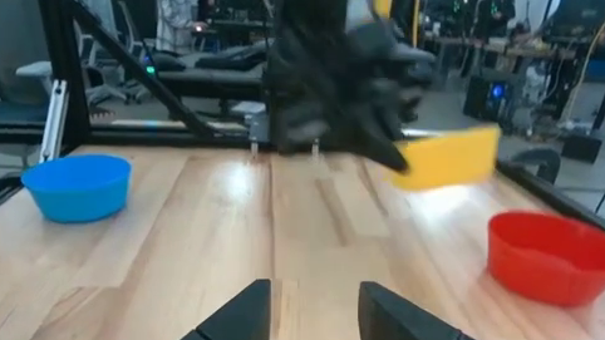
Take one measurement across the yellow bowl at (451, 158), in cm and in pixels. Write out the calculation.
Actual size ≈ 4.9 cm
Edge pixels: (442, 134), (450, 184)
Size in pixels = √((450 − 442)² + (184 − 134)²) = 51 px
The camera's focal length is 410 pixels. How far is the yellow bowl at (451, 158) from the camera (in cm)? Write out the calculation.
Distance from the camera = focal length × actual size / size in pixels = 410 × 4.9 / 51 = 39.4 cm
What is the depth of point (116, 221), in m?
0.472
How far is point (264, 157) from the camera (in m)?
0.697
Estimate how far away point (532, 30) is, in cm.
397.7
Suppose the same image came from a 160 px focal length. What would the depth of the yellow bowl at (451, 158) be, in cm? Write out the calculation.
Distance from the camera = focal length × actual size / size in pixels = 160 × 4.9 / 51 = 15.4 cm
